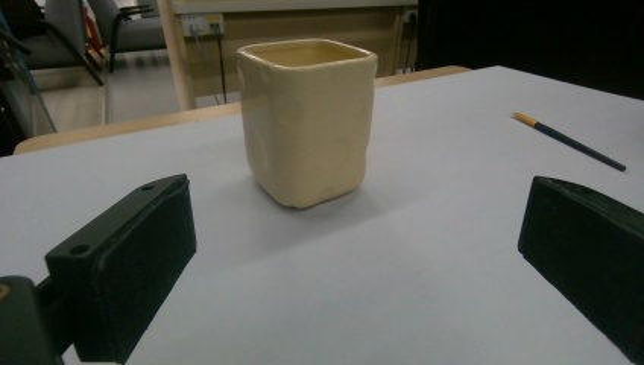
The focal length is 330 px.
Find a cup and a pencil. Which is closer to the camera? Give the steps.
Cup: at (309, 116), depth ~ 21.2 cm
Pencil: at (570, 140), depth ~ 35.9 cm
Comparison: 21.2 < 35.9
Closer: cup
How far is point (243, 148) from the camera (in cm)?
34.3
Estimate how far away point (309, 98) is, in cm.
20.6
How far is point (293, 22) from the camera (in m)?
1.567
